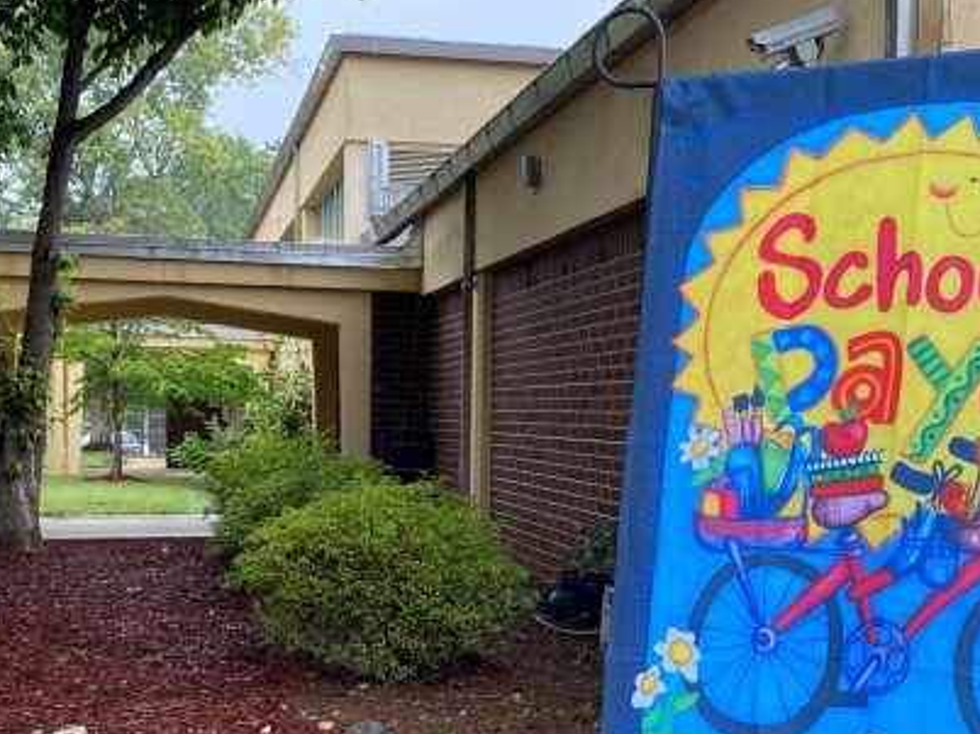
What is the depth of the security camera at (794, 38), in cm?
512.5
